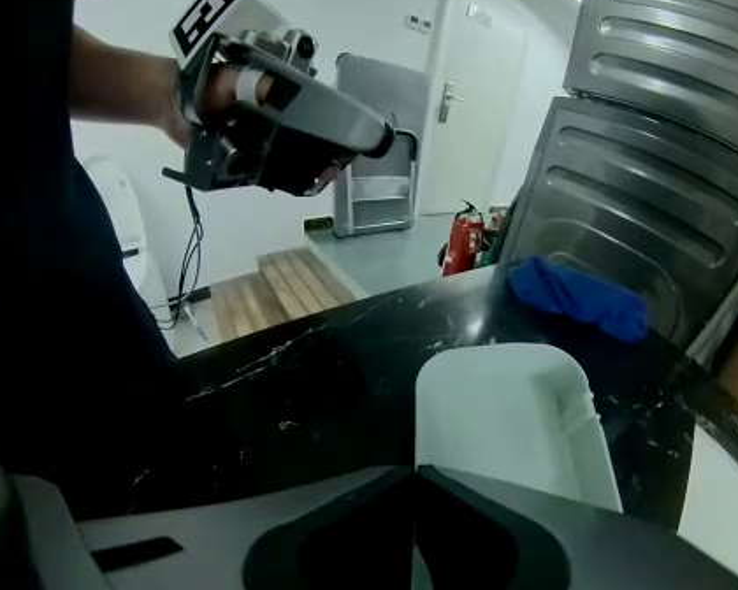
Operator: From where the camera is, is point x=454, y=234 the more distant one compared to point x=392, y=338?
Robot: Yes.
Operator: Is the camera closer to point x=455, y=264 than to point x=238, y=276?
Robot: Yes.
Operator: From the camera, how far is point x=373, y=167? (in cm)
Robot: Roughly 169 centimetres.
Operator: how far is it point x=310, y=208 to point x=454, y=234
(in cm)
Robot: Roughly 115 centimetres.
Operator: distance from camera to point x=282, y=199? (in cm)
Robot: Roughly 171 centimetres.
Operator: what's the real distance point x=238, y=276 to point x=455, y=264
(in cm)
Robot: Roughly 144 centimetres.
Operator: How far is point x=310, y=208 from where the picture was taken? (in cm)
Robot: Roughly 184 centimetres.
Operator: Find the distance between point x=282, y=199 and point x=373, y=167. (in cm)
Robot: Roughly 61 centimetres.
